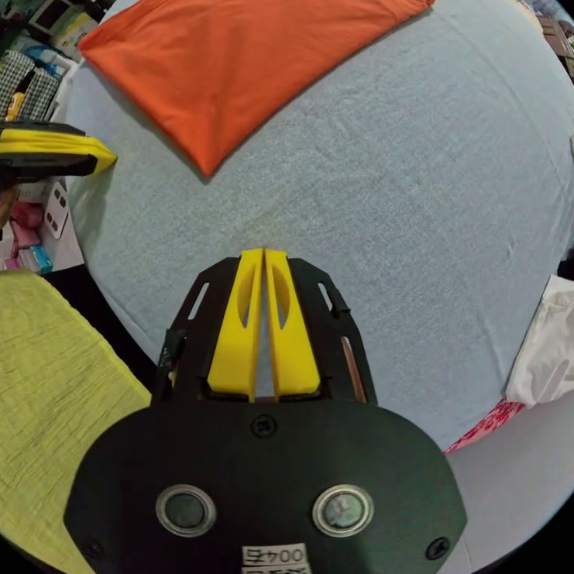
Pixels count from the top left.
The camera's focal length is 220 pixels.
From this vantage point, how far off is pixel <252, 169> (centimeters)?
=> Around 24.1 cm.
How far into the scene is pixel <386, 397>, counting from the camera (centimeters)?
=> About 33.8 cm.
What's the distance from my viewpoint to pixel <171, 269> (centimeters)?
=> About 28.0 cm from the camera.
